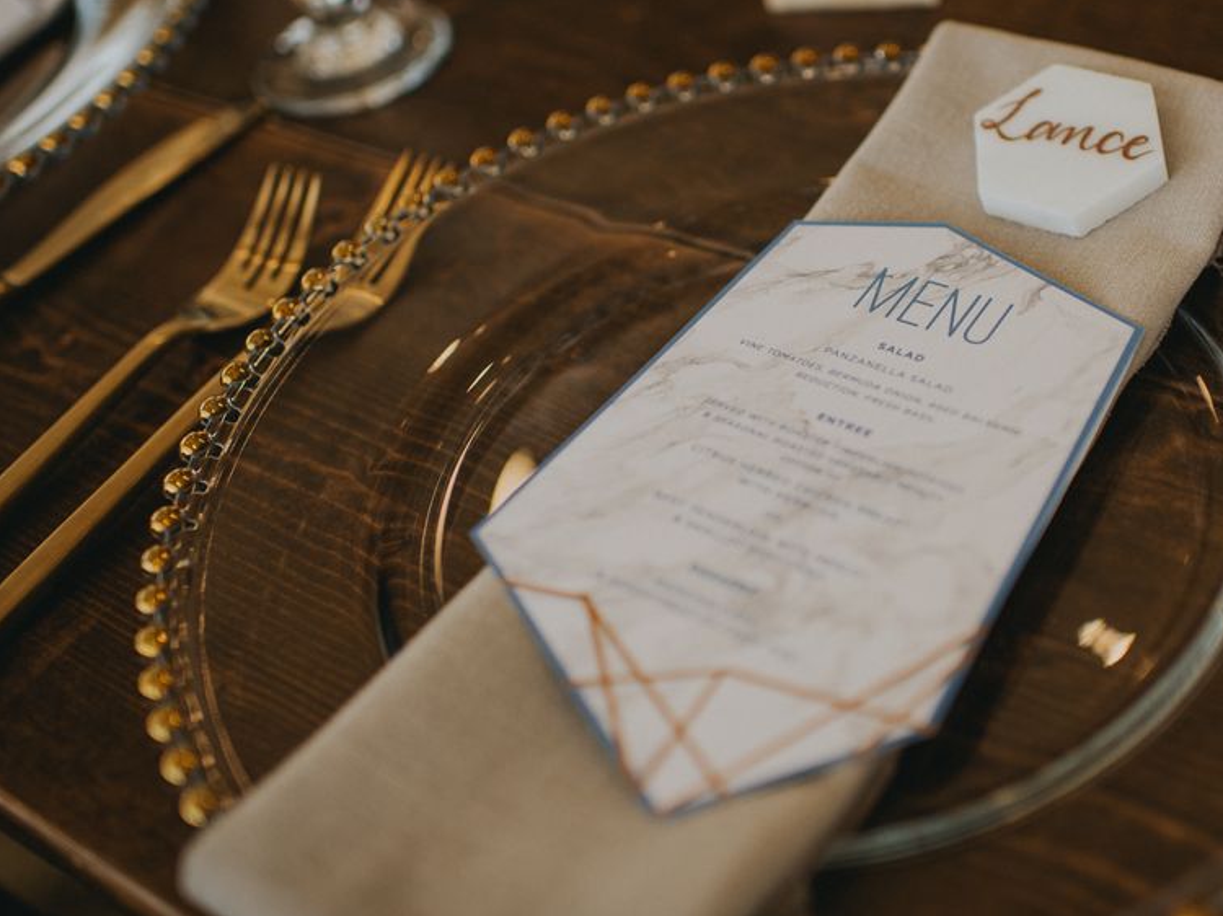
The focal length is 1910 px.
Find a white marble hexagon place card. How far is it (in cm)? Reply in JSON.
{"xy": [1068, 150], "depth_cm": 49.1}
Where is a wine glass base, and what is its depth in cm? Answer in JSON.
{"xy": [344, 74], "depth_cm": 65.6}
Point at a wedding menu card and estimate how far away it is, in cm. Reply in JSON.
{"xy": [811, 502], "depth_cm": 43.0}
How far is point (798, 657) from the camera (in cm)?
40.3
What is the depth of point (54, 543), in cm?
49.8
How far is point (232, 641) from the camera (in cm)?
44.3
